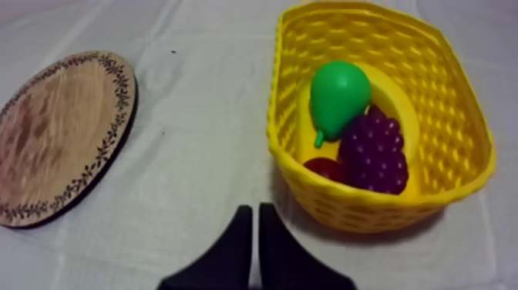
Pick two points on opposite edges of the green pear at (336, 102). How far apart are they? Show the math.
Real span ≈ 6.2 cm
Endpoints: (310, 106), (370, 98)
Span in pixels = √((370 - 310)² + (106 - 98)²) = 61 px
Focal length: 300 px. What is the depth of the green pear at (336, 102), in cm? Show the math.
Distance = focal length · real span / span in pixels = 300 · 6.2 / 61 = 30.5 cm
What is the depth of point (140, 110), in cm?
35.0
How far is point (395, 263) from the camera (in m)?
0.239
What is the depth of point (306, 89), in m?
0.332
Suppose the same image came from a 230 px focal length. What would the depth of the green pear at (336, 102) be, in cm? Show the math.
Distance = focal length · real span / span in pixels = 230 · 6.2 / 61 = 23.4 cm
